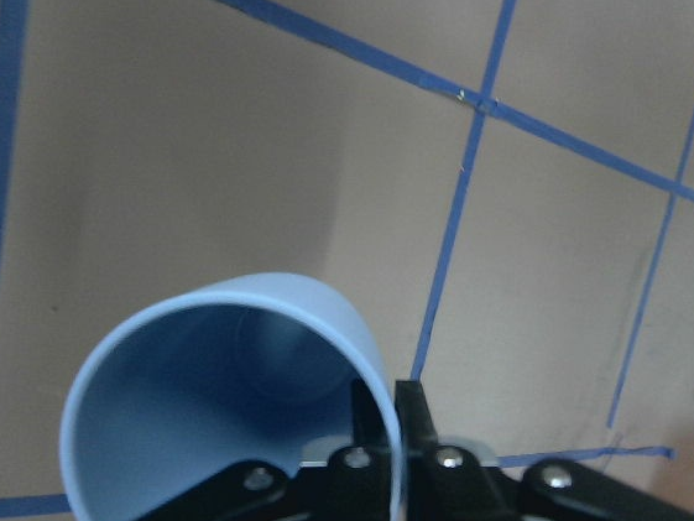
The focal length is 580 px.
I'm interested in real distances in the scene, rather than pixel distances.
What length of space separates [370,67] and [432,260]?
11.9 cm

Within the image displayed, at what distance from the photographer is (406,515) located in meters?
0.130

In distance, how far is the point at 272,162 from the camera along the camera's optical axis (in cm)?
28.2

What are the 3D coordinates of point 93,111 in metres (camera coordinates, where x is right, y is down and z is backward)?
(-0.103, -0.060, -0.235)

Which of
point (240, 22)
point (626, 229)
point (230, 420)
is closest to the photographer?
point (230, 420)

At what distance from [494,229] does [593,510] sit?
293mm

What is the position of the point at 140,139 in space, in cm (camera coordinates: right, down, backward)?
(-8.8, -5.2, -24.7)

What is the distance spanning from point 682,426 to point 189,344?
0.573m

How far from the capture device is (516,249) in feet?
1.286

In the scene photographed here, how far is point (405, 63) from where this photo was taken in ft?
1.019

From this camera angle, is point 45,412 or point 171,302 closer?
point 171,302

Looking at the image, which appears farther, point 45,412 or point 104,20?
point 45,412

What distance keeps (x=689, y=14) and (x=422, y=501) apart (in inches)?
18.50

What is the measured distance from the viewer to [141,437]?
169 mm

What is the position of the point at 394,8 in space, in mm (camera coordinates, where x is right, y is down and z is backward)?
(24, -129, -299)

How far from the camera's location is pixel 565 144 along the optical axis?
395 mm

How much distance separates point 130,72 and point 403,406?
182 mm

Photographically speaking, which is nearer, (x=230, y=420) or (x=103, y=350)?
(x=103, y=350)

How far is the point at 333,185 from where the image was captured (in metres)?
0.303

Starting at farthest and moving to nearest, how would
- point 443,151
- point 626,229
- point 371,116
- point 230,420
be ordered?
point 626,229 → point 443,151 → point 371,116 → point 230,420

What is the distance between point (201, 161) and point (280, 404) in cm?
11.4

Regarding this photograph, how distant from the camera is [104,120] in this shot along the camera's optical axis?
23.8 cm

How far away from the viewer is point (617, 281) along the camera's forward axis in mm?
467
